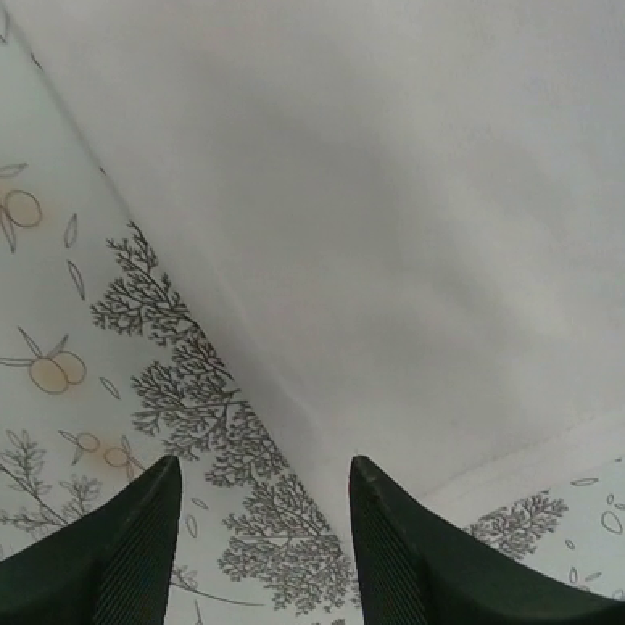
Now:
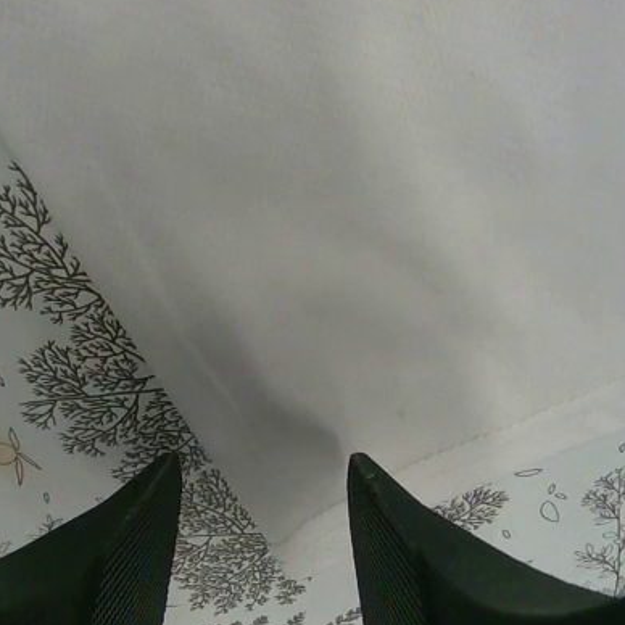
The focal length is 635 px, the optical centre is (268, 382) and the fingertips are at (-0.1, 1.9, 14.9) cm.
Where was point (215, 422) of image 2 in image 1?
[290, 431]
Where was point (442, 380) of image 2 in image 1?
[489, 392]
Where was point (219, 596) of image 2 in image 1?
[300, 597]
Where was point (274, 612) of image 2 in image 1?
[350, 616]
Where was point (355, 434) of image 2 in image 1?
[413, 441]
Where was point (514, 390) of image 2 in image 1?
[558, 402]
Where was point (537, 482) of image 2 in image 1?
[594, 492]
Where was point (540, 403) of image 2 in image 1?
[584, 413]
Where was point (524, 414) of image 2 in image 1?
[570, 424]
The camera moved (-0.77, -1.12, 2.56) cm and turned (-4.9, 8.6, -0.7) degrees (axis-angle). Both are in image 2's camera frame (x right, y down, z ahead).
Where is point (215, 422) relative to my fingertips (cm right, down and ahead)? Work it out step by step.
In image 1: (290, 431)
Lens distortion: small
With the camera's turn undone = (290, 431) rotated by (4.9, -8.6, 0.7) degrees = (194, 376)
Disparity in y = 376 − 422 = -46 px
Pixels from centre = 376 − 382 = -6 px
Depth = (focal length × move down − pixels from centre × move ahead) / disparity = (635 × (-1.12) − (-6) × 2.56) / (-46) = (-711.2 − (-15.36)) / (-46) = -695.84 / (-46) = 15.1 cm
Right of the camera = (x − centre x) × depth / focal length = (215 − 268) × 15.1 / 635 = -1.3 cm
Down from the camera = (y − centre y) × depth / focal length = (422 − 382) × 15.1 / 635 = 1.0 cm
Offset = (right, down, depth) − fingertips = (-1.3, 1.0, 15.1) − (-0.1, 1.9, 14.9) = (-1.2, -0.9, 0.2) cm
Would closing now pinch that exact spot? maybe
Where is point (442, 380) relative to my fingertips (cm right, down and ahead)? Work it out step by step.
In image 1: (489, 392)
Lens distortion: small
With the camera's turn undone = (489, 392) rotated by (4.9, -8.6, 0.7) degrees = (387, 340)
Disparity in x = 387 − 442 = -55 px
Pixels from centre = 387 − 268 = 119 px
Depth = (focal length × move right − pixels from centre × move ahead) / disparity = (635 × (-0.77) − 119 × 2.56) / (-55) = (-488.95 − 304.64) / (-55) = -793.59 / (-55) = 14.4 cm
Right of the camera = (x − centre x) × depth / focal length = (442 − 268) × 14.4 / 635 = 3.9 cm
Down from the camera = (y − centre y) × depth / focal length = (380 − 382) × 14.4 / 635 = 0.0 cm
Offset = (right, down, depth) − fingertips = (3.9, 0.0, 14.4) − (-0.1, 1.9, 14.9) = (4.0, -1.9, -0.5) cm
Would closing now pinch that exact spot? maybe
